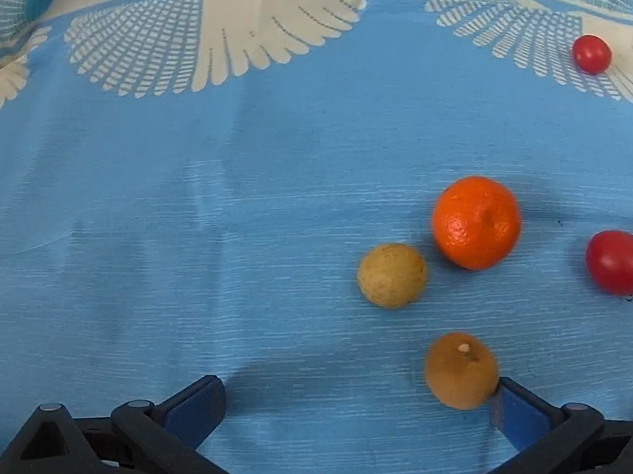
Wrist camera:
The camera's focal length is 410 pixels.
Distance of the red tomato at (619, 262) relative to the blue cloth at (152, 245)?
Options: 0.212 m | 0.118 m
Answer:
0.212 m
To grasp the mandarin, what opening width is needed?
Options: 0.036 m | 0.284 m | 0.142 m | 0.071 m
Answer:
0.036 m
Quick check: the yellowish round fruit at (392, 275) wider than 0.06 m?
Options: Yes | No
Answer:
No
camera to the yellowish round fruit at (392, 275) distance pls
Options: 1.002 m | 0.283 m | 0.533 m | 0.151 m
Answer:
0.151 m
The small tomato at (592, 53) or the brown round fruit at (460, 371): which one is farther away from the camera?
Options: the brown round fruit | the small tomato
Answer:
the small tomato
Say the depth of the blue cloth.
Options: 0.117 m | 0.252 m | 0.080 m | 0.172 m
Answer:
0.172 m
